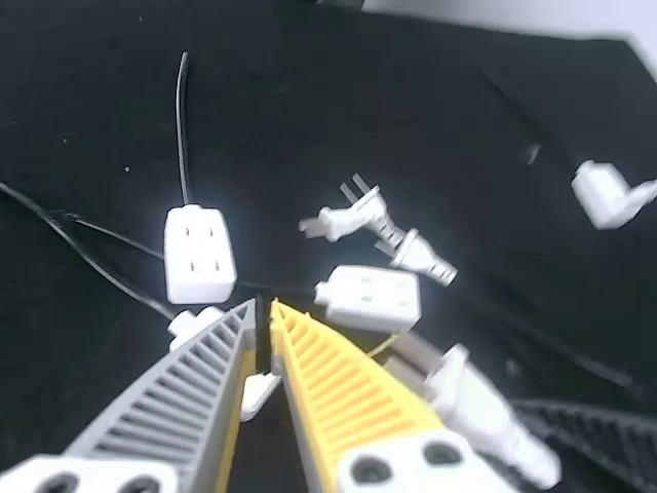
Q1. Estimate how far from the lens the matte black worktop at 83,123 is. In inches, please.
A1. About 10.8 in

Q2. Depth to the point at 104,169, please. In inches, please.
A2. About 10.3 in

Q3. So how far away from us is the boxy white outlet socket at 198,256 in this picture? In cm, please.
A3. About 22.5 cm

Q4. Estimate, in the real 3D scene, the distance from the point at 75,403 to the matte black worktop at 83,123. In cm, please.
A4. About 16.0 cm

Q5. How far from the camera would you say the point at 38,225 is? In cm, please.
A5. About 23.3 cm

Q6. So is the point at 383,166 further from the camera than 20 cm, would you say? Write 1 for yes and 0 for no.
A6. 1

